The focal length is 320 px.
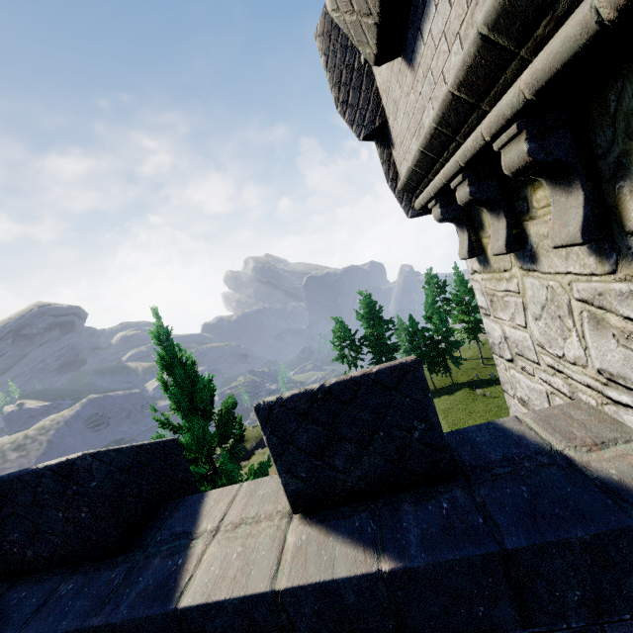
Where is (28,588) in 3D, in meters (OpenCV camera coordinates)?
(-2.56, 2.42, 2.81)

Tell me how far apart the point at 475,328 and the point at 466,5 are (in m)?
41.1

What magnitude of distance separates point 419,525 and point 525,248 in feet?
8.18

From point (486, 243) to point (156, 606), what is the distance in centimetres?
446

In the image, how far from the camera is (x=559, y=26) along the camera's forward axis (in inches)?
56.2

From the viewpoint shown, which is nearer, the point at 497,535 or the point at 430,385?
the point at 497,535

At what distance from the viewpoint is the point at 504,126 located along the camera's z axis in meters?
1.98

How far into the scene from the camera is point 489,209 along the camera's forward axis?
10.1ft

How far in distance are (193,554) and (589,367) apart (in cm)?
352

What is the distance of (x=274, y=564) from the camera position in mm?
2174

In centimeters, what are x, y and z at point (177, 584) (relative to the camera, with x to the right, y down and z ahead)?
(-101, 194, 229)

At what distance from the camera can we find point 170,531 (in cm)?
293

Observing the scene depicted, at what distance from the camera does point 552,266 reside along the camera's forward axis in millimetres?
2611

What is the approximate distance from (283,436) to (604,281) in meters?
2.52

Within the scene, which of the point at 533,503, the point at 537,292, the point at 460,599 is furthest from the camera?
the point at 537,292

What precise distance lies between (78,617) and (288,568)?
5.34 ft

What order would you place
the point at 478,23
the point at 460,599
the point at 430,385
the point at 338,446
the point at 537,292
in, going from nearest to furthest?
the point at 478,23 < the point at 460,599 < the point at 338,446 < the point at 537,292 < the point at 430,385

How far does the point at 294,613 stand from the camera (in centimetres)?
198

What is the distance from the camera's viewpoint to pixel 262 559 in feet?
7.38

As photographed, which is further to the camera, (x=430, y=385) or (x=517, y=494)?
(x=430, y=385)

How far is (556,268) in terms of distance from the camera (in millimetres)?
2568

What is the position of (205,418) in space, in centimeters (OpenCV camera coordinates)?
(-321, 295, 913)

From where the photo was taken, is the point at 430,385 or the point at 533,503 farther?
the point at 430,385
